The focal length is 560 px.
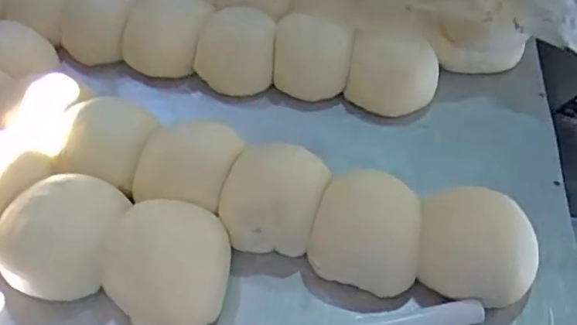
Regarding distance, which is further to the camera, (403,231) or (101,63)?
(101,63)

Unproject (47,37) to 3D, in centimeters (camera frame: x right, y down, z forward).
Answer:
(-33.0, -17.1, 77.4)

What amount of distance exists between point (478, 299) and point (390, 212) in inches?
4.44

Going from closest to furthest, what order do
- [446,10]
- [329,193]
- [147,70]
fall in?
[329,193] < [446,10] < [147,70]

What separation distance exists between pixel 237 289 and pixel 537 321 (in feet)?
0.903

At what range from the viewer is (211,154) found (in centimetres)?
58.9

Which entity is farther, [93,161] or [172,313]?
[93,161]

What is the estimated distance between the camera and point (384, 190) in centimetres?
56.4

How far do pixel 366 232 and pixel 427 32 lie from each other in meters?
0.314

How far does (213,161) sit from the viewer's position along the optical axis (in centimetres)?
58.6

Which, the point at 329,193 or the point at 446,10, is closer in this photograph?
the point at 329,193

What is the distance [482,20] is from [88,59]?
51.8cm

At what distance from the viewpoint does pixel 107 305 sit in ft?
1.655

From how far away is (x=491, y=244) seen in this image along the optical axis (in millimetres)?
532

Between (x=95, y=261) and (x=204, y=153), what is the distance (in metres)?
0.154

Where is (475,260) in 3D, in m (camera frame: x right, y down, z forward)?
(0.175, 0.092, 0.530)

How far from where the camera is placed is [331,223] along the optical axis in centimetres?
55.5

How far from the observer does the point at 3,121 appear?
0.601m

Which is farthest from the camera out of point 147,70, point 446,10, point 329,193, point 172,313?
point 147,70

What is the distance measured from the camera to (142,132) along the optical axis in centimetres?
59.3

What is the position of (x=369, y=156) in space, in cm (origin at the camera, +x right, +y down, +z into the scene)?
(10.0, -0.7, 69.9)

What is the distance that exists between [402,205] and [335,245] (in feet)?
0.253

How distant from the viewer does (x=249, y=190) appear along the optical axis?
1.821 ft
